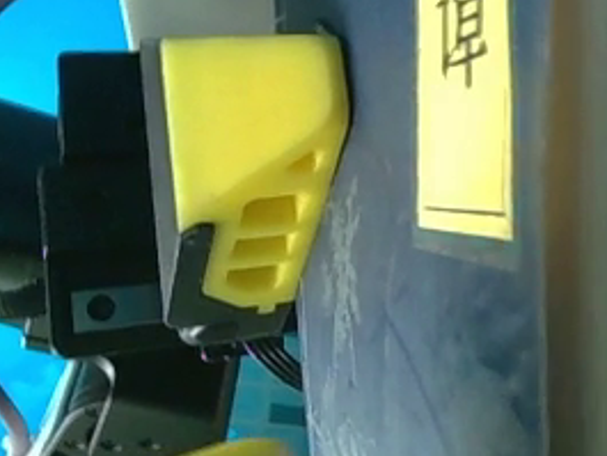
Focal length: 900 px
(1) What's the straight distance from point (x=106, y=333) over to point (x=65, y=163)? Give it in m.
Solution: About 0.039 m.
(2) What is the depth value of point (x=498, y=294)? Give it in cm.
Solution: I'd say 7.4 cm.
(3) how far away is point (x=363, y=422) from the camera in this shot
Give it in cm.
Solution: About 12.6 cm from the camera.
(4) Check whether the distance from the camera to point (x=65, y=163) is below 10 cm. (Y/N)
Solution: N
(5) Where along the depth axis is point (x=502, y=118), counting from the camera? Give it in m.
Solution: 0.073 m, roughly.
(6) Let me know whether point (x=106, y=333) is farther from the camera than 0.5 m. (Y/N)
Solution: N
